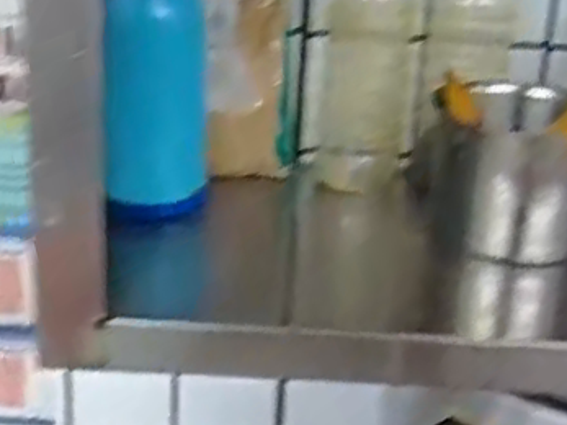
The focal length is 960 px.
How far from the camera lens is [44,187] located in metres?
0.529

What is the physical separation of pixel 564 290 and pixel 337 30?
27.5 centimetres

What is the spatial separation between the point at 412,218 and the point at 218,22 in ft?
0.751

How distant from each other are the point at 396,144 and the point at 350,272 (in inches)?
4.64

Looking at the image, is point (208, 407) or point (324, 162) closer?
point (324, 162)

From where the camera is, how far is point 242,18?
79.2cm

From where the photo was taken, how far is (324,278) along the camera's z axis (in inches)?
33.65

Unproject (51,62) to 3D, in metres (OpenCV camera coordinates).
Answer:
(-0.122, -0.079, 0.503)

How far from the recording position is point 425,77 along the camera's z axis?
0.865m

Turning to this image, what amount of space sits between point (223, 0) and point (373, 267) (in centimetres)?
25.9

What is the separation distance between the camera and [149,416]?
95.1 centimetres

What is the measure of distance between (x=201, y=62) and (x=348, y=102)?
145 millimetres

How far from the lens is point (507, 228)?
0.709 meters

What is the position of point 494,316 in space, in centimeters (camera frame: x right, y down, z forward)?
(16.0, 7.9, 73.2)

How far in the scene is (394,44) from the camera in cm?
76.0

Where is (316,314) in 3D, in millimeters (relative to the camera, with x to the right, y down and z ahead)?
(30, 93, 876)

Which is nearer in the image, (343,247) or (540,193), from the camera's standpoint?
(540,193)

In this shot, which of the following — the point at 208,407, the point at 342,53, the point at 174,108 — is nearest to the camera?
the point at 174,108

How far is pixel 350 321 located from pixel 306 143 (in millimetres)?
163

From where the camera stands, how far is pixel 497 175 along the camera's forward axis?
0.706 meters

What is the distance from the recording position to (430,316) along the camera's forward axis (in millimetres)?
785

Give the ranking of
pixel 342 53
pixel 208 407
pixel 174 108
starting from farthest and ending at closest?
pixel 208 407 → pixel 342 53 → pixel 174 108
